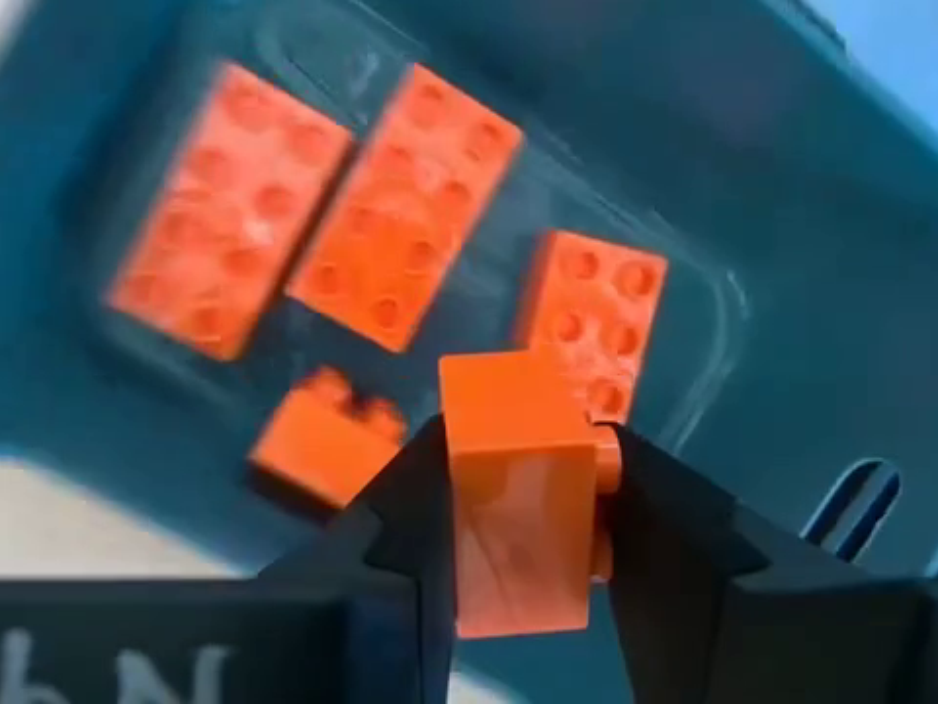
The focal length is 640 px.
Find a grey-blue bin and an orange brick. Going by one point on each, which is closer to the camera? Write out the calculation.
Grey-blue bin: pixel (852, 255), depth ≈ 16.3 cm
Orange brick: pixel (516, 487), depth ≈ 8.5 cm
Comparison: 8.5 < 16.3
Closer to the camera: orange brick
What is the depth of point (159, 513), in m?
0.136
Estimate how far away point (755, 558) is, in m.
0.062
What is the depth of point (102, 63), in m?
0.145
